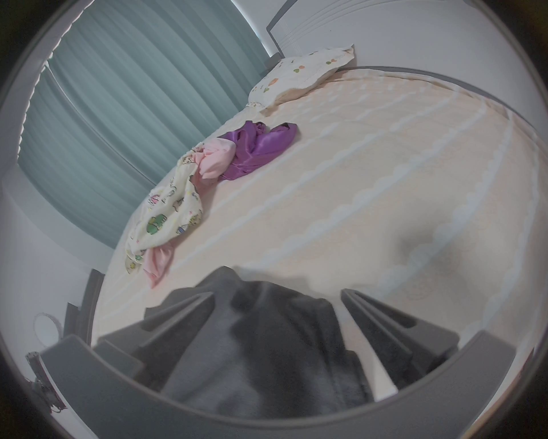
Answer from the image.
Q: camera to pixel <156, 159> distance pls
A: Close to 121.0 centimetres.
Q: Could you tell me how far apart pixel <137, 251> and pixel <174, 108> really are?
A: My estimate is 141.9 centimetres.
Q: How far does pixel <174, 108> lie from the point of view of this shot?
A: The camera is 96.9 centimetres from pixel <174, 108>.
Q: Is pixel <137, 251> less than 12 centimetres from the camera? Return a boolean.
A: False
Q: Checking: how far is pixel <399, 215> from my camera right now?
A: Roughly 10.8 centimetres from the viewpoint.
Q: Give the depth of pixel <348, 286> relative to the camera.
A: Pixel <348, 286> sits about 10.3 centimetres away.
